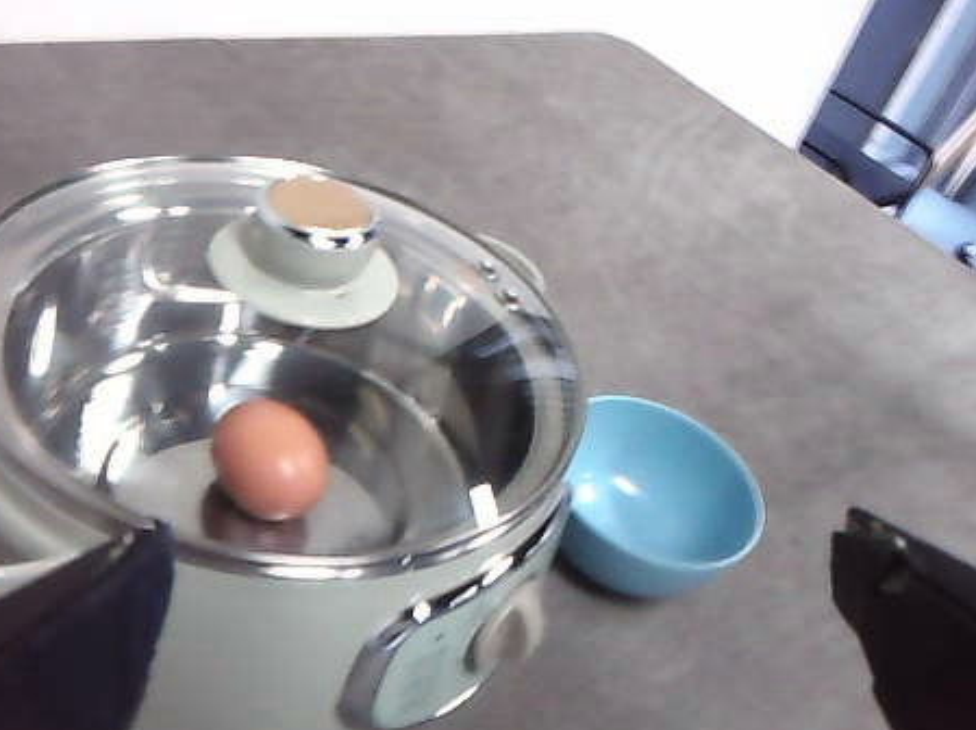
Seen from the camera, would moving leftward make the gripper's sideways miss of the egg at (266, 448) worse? No.
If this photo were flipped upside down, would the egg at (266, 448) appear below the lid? No.
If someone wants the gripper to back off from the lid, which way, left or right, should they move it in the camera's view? Right.
